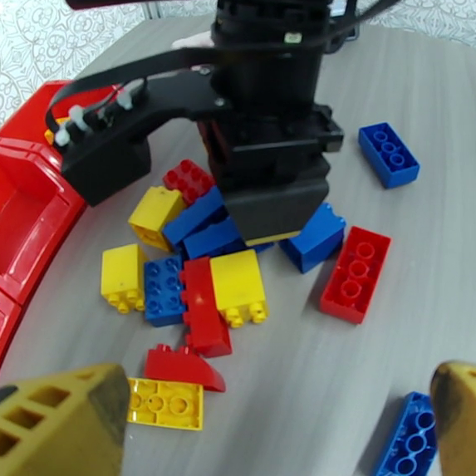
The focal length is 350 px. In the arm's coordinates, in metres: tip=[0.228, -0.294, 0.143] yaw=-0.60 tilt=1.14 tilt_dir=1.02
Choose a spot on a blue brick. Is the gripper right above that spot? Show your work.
Blue brick: pixel (386, 154)
Going straight down, the gripper lands at: (296, 422)
Gap right in the image ≈ 0.092 m
Gap up in the image ≈ 0.209 m
Image right, in the arm's axes = (cos(yaw), sin(yaw)) = (cos(-0.60), sin(-0.60)) = (0.825, -0.565)
Image up, in the arm's axes = (-sin(yaw), cos(yaw)) = (0.565, 0.825)
Move = gap right * image right + gap up * image up = 0.092 * (0.825, -0.565) + 0.209 * (0.565, 0.825) = (0.194, 0.120) m
New position = tip + move = (0.228, -0.294) + (0.194, 0.120) = (0.422, -0.174) m
Distance to move = sqrt(0.194^2 + 0.120^2) = 0.228 m
Lined up (within 0.02 m)? 0.228 >= 0.02, so no
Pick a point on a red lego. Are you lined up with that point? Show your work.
Red lego: pixel (350, 288)
Going straight down, the gripper lands at: (296, 422)
Gap right in the image ≈ 0.040 m
Gap up in the image ≈ 0.087 m
Image right, in the arm's axes = (cos(yaw), sin(yaw)) = (cos(-0.60), sin(-0.60)) = (0.825, -0.565)
Image up, in the arm's axes = (-sin(yaw), cos(yaw)) = (0.565, 0.825)
Move = gap right * image right + gap up * image up = 0.040 * (0.825, -0.565) + 0.087 * (0.565, 0.825) = (0.082, 0.049) m
New position = tip + move = (0.228, -0.294) + (0.082, 0.049) = (0.310, -0.245) m
Distance to move = sqrt(0.082^2 + 0.049^2) = 0.096 m
Lined up (within 0.02 m)? 0.096 >= 0.02, so no
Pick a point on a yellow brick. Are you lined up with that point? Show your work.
Yellow brick: pixel (237, 274)
Going straight down, the gripper lands at: (296, 422)
Gap right in the image ≈ -0.035 m
Gap up in the image ≈ 0.095 m
Image right, in the arm's axes = (cos(yaw), sin(yaw)) = (cos(-0.60), sin(-0.60)) = (0.825, -0.565)
Image up, in the arm's axes = (-sin(yaw), cos(yaw)) = (0.565, 0.825)
Move = gap right * image right + gap up * image up = -0.035 * (0.825, -0.565) + 0.095 * (0.565, 0.825) = (0.025, 0.098) m
New position = tip + move = (0.228, -0.294) + (0.025, 0.098) = (0.253, -0.196) m
Distance to move = sqrt(0.025^2 + 0.098^2) = 0.101 m
Lined up (within 0.02 m)? 0.101 >= 0.02, so no
